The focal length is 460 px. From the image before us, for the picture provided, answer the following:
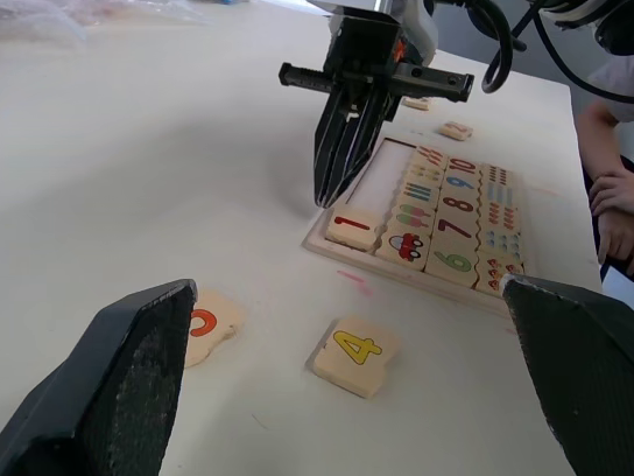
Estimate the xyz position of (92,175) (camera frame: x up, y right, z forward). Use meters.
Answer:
(0.036, -0.131, 0.264)

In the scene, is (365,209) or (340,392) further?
(365,209)

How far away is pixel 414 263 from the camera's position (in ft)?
0.817

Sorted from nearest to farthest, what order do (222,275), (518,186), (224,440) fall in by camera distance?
(224,440)
(222,275)
(518,186)

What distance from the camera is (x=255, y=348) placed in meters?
0.184

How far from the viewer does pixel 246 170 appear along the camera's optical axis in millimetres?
303

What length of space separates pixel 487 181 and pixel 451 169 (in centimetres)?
3.0

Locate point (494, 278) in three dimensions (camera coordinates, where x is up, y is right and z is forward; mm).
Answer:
(-22, 98, 254)

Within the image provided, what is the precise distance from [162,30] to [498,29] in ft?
1.468

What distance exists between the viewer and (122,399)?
6.3 centimetres

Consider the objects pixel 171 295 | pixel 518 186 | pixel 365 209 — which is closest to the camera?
pixel 171 295

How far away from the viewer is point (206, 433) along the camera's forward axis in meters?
0.150

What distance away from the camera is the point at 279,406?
16.5cm

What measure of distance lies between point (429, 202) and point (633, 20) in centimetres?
19.5

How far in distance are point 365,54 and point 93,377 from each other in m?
0.232

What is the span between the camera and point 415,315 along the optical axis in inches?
8.66

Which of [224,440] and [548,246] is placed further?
[548,246]

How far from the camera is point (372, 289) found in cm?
22.9

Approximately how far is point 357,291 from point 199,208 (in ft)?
0.332

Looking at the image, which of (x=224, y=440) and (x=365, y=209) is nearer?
(x=224, y=440)

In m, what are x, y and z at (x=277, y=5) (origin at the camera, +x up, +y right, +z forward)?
(0.435, -0.073, 0.856)

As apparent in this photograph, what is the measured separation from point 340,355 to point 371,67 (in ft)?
0.513

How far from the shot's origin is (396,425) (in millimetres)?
168
